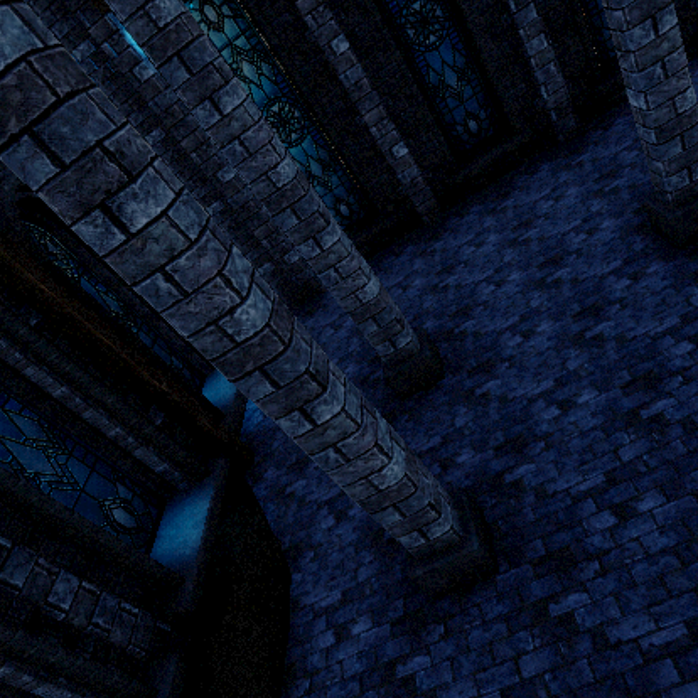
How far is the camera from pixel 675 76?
5.41 metres

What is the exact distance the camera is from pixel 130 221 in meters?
3.03

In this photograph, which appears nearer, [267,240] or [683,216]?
[683,216]

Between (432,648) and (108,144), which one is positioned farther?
(432,648)

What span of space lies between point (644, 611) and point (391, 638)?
2.30 meters

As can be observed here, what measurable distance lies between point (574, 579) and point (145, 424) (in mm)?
5522

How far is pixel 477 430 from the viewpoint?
6.18m

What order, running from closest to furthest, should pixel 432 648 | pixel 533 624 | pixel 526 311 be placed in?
pixel 533 624 → pixel 432 648 → pixel 526 311

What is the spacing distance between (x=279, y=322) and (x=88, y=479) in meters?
4.74

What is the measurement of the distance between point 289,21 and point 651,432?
28.6 ft

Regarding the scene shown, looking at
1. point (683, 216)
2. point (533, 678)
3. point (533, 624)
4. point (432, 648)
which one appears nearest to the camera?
point (533, 678)

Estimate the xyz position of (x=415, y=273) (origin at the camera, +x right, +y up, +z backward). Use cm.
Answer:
(129, 135, -1006)

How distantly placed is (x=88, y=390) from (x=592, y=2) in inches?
404

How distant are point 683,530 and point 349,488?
2723mm

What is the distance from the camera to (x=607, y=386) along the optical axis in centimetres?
549

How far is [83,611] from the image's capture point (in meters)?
5.44

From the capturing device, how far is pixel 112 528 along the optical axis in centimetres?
683

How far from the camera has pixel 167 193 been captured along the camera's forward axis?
312 centimetres

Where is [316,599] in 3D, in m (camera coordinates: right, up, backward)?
(-0.34, -2.77, -5.80)

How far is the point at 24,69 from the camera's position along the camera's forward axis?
106 inches

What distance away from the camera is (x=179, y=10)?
527 centimetres

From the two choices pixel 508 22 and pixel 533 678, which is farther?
pixel 508 22

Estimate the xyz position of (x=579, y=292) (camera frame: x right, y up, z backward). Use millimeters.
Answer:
(3065, 731, -6906)
